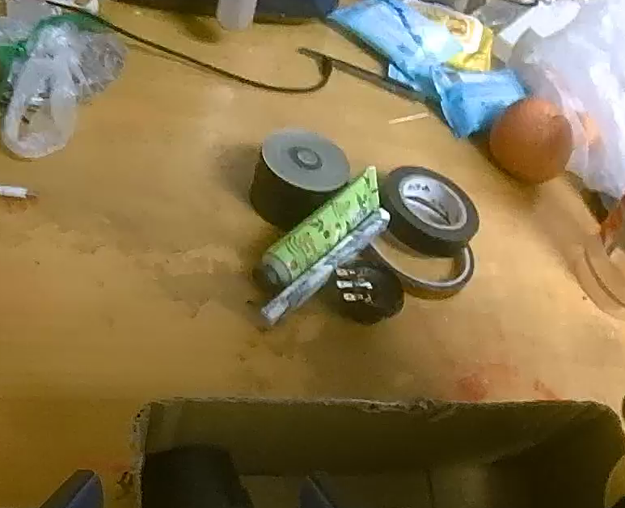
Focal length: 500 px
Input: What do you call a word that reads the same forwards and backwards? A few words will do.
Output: A palindrome
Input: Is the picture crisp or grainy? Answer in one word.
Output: Grainy
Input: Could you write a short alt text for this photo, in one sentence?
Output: A small pile of tape rolls and a green tube on a cluttered wooden table, with an open cardboard box in front.
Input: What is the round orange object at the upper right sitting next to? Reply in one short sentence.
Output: It is next to a blue plastic packet and a clear plastic bag.
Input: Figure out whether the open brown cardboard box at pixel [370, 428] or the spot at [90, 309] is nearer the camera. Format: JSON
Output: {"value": "open brown cardboard box at pixel [370, 428]"}
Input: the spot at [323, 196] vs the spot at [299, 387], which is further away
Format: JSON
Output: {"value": "spot at [323, 196]"}
